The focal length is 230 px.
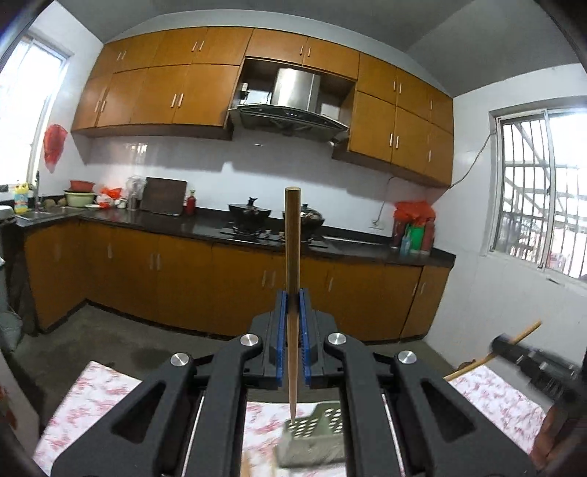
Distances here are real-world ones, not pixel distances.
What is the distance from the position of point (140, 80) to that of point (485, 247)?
120.23 inches

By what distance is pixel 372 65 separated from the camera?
55.82 inches

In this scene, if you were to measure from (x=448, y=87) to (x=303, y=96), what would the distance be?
1.666m

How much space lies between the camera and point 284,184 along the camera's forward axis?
187.3 cm

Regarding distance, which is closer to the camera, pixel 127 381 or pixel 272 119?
pixel 127 381

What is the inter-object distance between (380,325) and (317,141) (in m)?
1.635

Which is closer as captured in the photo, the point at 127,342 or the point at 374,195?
the point at 127,342

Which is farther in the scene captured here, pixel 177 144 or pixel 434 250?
pixel 434 250

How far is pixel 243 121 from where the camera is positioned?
155.3cm

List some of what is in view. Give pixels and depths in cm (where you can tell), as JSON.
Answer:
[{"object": "white wall", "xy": [256, 161], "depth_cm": 180.8}, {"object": "barred window", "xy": [539, 191]}]

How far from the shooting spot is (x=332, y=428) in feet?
0.800

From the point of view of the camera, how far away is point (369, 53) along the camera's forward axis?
146.9cm

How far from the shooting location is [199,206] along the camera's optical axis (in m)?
1.795

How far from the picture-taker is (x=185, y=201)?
1.756 meters

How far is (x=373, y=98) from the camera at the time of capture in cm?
148.0

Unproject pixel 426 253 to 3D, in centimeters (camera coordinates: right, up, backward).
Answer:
(125.7, -14.4, -187.1)

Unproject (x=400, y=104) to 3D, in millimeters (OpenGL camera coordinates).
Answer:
(910, 1134, -1513)

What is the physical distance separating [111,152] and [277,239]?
188.5 cm
